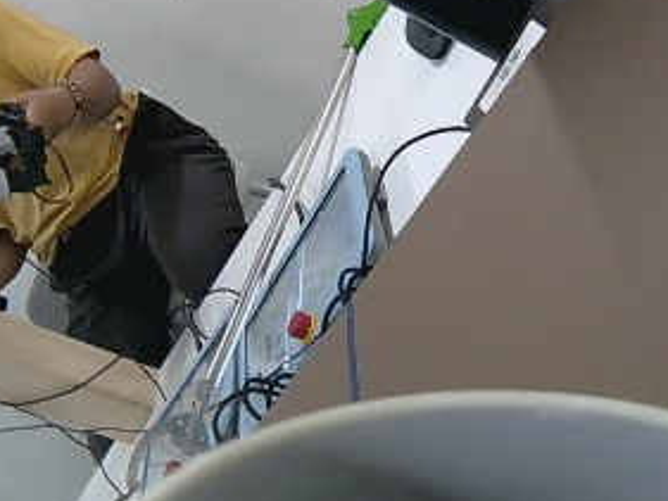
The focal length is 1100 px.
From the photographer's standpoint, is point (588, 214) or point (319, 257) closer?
point (588, 214)

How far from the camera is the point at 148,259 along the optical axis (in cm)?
205.0

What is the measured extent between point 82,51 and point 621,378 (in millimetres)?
1678

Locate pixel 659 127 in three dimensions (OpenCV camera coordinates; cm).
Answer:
(17.1, -6.5, 57.1)

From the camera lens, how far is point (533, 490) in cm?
15.1

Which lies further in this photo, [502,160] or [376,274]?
[376,274]

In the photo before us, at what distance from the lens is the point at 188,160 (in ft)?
6.526

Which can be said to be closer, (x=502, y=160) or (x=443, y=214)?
(x=502, y=160)

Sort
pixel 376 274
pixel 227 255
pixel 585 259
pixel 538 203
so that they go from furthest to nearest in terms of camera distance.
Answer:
pixel 227 255, pixel 376 274, pixel 538 203, pixel 585 259

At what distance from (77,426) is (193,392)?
39.3cm

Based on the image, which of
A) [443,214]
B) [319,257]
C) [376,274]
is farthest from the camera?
[319,257]

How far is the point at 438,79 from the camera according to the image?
1.196 metres

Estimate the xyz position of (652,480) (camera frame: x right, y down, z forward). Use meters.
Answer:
(0.043, 0.031, 0.145)

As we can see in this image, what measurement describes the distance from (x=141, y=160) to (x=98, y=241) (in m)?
0.173

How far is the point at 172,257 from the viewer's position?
1.842 m

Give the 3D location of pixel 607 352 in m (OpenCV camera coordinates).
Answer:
(0.135, 0.050, 0.533)

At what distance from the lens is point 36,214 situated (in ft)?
6.813

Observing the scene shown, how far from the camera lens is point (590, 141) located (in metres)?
0.631

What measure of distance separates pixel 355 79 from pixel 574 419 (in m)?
1.360

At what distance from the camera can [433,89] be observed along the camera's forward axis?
120.1 cm

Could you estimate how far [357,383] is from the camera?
800 mm

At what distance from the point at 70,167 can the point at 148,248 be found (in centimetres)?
21.6

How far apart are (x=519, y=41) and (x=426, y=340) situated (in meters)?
0.280
